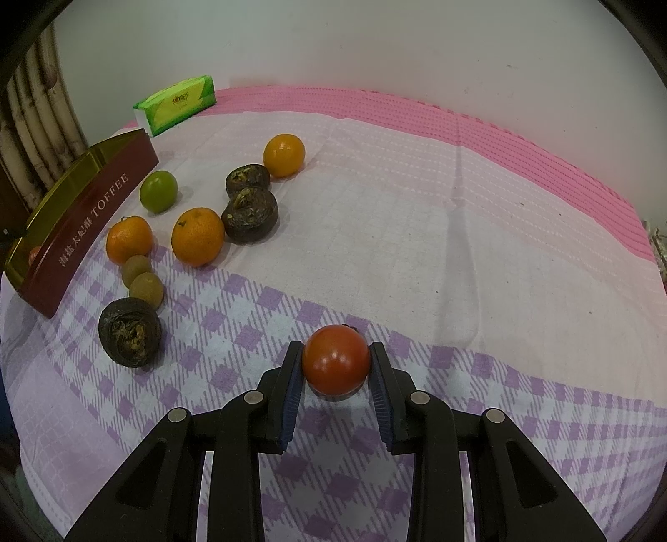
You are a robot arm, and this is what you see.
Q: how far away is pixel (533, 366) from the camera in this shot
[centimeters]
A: Pixel (533, 366) sits about 12.1 centimeters away.
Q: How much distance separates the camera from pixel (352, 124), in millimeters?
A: About 267 millimeters from the camera.
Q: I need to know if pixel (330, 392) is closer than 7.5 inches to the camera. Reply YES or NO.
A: YES
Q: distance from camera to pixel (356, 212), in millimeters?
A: Approximately 184 millimeters.
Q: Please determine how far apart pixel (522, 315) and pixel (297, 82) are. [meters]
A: Around 0.498 meters, point to point.
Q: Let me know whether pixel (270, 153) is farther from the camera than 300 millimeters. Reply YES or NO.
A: NO
